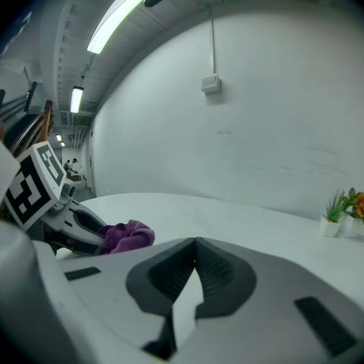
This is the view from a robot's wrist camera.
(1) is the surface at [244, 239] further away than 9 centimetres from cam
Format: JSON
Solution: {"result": true}
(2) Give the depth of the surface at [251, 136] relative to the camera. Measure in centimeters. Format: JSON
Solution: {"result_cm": 36.9}
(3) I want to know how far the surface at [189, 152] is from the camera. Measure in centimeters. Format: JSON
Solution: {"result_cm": 56.7}
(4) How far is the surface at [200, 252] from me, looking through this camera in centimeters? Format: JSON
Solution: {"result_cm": 8.9}
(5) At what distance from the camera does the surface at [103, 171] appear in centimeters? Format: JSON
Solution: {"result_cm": 166.0}
